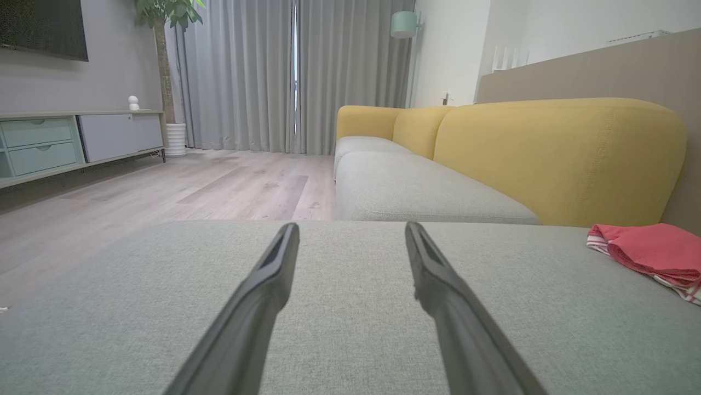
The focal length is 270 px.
The spot at pixel <273, 199> lies at roughly 1.78 meters from the camera.
The camera sees the spot at pixel <191, 62> at a depth of 3.33 meters.
From the lens, the spot at pixel <126, 174> is about 2.16 meters away.
The camera depth at the spot at pixel <632, 114> is 0.63 meters.
The camera depth at the spot at pixel <178, 85> is 3.40 meters.
From the spot at pixel <572, 18> to the spot at pixel <632, 114> it is 1.16 meters.
The spot at pixel <139, 264> sits 0.34 meters from the camera.
The camera sees the spot at pixel <572, 18> at a depth of 1.35 meters.
